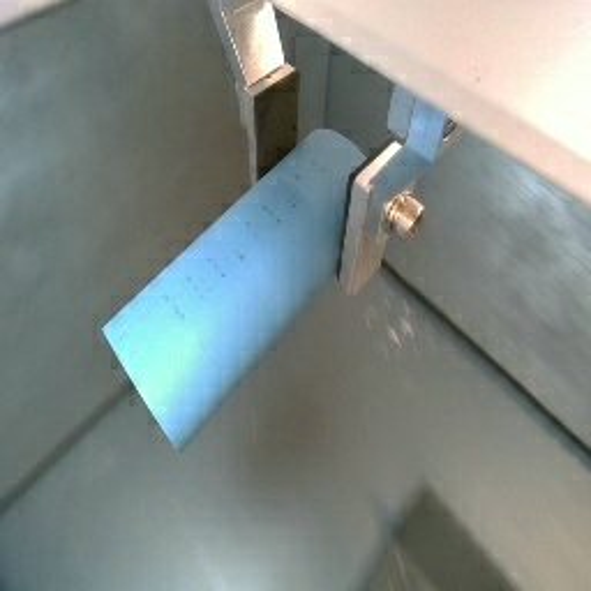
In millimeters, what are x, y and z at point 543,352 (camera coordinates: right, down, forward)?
(209, 33, 293)

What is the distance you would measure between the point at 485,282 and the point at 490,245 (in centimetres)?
2.4

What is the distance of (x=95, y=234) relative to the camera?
281 mm

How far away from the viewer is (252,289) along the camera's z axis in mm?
126

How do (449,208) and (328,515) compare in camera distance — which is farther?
(449,208)

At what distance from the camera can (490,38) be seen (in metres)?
0.06

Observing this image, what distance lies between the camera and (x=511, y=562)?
254mm

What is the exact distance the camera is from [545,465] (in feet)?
0.93

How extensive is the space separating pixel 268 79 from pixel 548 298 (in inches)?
10.76

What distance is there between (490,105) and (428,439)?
266mm

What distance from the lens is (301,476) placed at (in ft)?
0.91

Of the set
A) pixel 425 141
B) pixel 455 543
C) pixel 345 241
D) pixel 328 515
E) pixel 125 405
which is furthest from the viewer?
pixel 125 405

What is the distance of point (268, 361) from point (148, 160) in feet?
0.53

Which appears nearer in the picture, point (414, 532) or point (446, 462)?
point (414, 532)

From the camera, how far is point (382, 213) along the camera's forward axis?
4.57 inches

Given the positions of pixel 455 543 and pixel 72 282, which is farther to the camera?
pixel 72 282

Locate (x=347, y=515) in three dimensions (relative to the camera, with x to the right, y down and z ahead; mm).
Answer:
(44, 121, 266)

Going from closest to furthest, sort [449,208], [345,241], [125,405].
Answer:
[345,241], [125,405], [449,208]

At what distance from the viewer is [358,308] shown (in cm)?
34.5

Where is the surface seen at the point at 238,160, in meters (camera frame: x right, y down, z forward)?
(-0.046, -0.097, 0.338)

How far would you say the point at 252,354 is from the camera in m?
0.13

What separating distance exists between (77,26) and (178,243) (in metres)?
0.14

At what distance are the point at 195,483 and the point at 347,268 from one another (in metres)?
0.20
